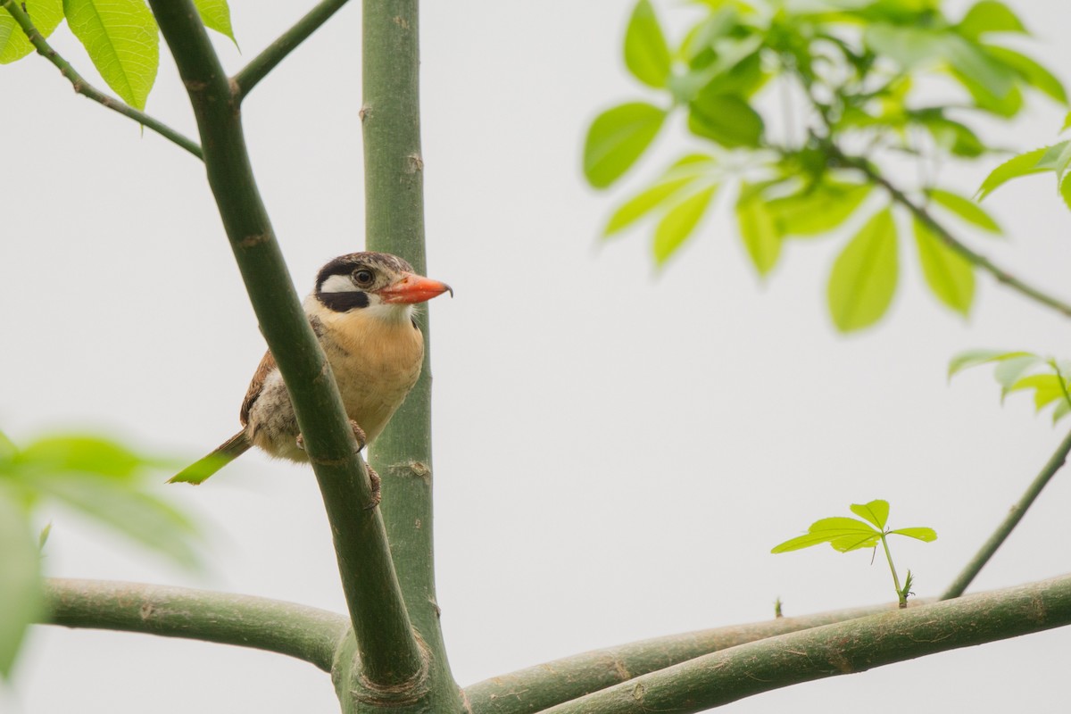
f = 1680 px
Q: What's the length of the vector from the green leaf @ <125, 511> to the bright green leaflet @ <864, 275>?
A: It comes to 50.3 cm.
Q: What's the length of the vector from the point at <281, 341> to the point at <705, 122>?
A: It comes to 30.3 cm.
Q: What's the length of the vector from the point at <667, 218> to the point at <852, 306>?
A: It comes to 12.6 cm.
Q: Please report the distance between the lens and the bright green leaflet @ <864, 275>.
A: It's roughly 103.2 cm from the lens.
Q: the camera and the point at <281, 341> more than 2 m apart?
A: No.
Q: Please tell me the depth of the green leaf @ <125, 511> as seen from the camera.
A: Its depth is about 72.1 cm.
